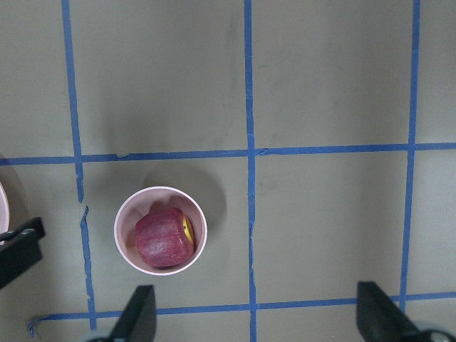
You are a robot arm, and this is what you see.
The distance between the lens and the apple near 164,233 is 421 mm.
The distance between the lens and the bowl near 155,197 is 465 mm.
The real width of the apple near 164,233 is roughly 75 mm.
